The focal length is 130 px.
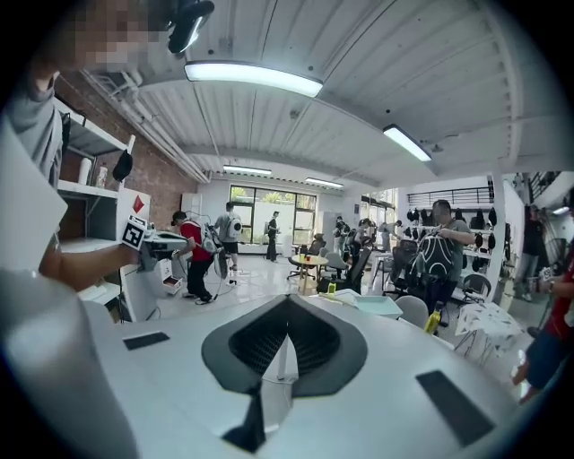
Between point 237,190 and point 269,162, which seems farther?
point 237,190

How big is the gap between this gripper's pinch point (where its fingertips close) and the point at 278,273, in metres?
3.359

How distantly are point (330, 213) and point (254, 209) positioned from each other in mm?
2700

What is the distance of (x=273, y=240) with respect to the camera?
4.236 m

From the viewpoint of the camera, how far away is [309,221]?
4780mm

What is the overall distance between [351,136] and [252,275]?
3.530 metres

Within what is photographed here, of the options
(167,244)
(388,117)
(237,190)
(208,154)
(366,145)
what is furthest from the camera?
(237,190)

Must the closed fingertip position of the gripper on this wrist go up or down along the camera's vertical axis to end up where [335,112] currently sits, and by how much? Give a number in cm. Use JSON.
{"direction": "up", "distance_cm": 169.7}

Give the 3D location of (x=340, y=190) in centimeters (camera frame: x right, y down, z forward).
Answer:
(190.3, -139.3, 470.7)

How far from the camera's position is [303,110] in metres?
1.571

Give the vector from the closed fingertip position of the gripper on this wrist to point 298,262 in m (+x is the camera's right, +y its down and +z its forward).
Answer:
(0.156, 0.460, 1.919)

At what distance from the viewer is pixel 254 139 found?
2.386m

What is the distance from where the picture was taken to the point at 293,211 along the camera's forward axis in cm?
472.6

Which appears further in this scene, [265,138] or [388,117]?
[265,138]

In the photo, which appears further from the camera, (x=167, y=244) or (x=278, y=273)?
(x=278, y=273)

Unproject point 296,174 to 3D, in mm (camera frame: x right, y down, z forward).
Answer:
(255, -1723, 4146)

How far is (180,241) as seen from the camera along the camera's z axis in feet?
1.126

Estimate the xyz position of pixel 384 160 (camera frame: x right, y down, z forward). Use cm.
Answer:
(214.5, -153.4, 248.4)

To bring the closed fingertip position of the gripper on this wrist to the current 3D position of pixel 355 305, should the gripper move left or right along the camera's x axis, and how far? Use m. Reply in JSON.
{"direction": "right", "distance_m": 0.334}

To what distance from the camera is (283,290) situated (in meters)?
2.492

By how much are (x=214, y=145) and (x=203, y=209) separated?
2692 mm

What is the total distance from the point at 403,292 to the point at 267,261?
3.611 meters

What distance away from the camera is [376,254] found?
269.3 cm

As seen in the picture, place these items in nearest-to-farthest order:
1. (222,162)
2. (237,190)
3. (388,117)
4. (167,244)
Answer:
1. (167,244)
2. (388,117)
3. (222,162)
4. (237,190)

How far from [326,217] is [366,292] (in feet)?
9.517

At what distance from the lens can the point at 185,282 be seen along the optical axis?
2127mm

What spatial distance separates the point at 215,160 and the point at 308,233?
12.369 ft
